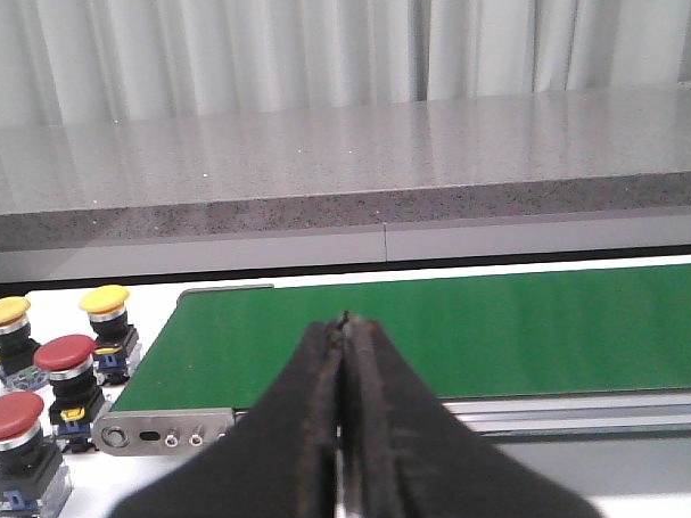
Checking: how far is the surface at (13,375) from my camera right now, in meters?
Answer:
0.453 m
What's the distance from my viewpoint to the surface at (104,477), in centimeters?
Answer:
37.4 cm
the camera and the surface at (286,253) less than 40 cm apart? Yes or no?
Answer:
no
